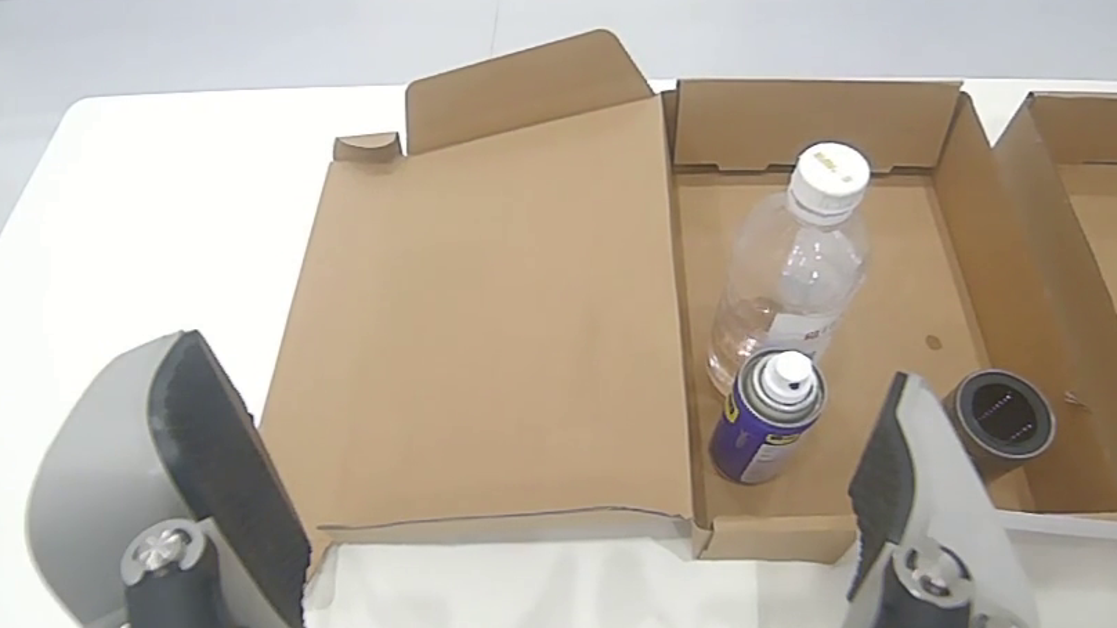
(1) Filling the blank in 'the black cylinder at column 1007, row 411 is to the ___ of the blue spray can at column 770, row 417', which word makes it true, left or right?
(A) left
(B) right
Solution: B
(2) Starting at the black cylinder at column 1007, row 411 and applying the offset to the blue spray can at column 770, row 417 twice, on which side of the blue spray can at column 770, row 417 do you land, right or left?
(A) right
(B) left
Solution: B
